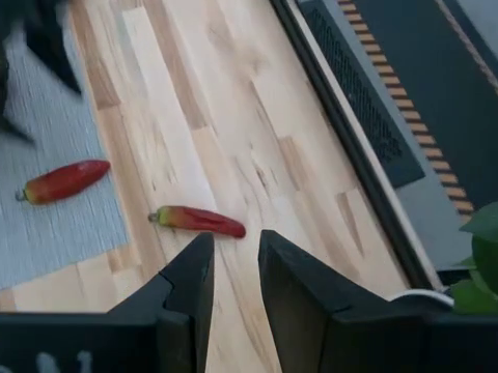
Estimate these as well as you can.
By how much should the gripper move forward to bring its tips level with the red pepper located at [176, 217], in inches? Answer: Close to 13.4 in.
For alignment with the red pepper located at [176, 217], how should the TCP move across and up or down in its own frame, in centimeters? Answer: It's 5.1 cm left and 15.2 cm down.
